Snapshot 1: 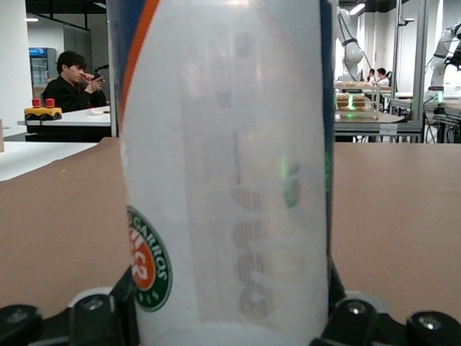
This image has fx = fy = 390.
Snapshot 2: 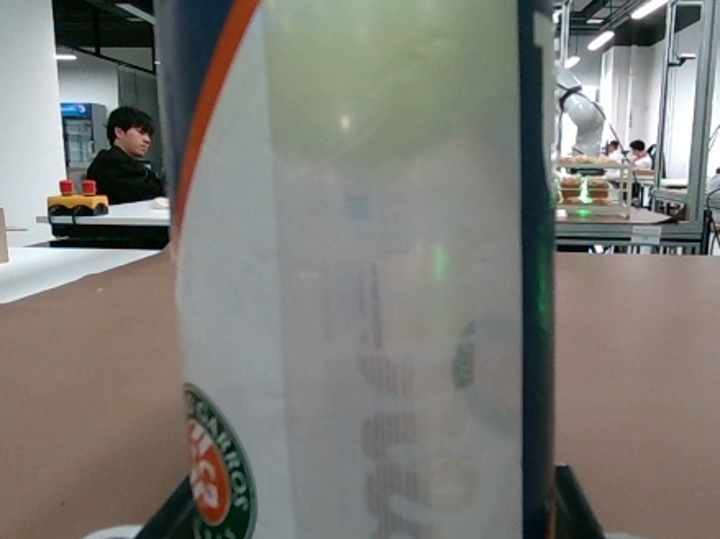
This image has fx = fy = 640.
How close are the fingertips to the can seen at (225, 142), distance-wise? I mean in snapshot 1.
approximately 3.6 inches
